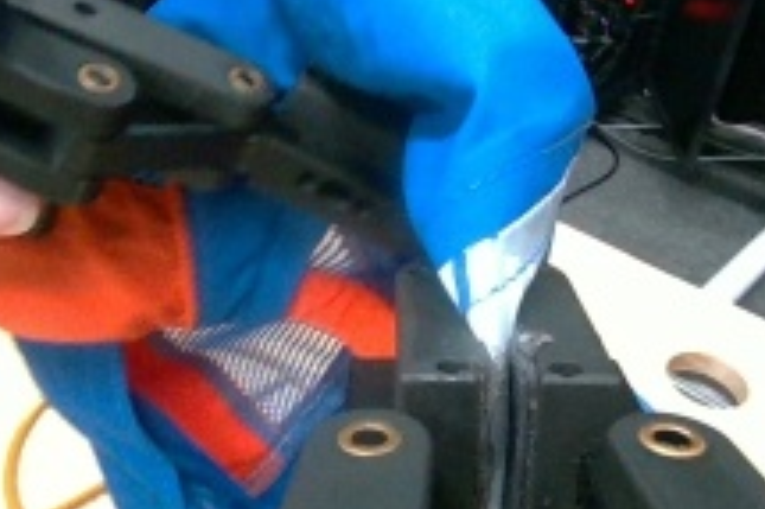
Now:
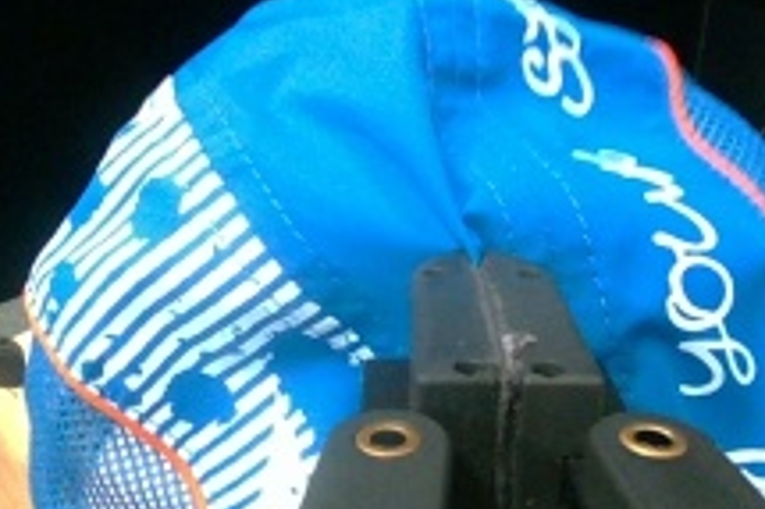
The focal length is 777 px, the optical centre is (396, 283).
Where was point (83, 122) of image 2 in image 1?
out of view
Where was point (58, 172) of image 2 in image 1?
out of view
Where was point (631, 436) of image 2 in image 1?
on the gripper
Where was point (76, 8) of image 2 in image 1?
out of view
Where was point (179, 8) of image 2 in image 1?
out of view
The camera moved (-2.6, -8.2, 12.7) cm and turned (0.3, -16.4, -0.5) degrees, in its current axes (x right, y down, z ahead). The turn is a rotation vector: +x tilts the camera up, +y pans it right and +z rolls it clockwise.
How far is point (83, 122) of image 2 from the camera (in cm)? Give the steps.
Match in image 1: out of view, so can't triangulate
Depth ≈ 107.3 cm
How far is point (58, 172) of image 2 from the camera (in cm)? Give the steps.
Match in image 1: out of view, so can't triangulate
Depth ≈ 108.3 cm
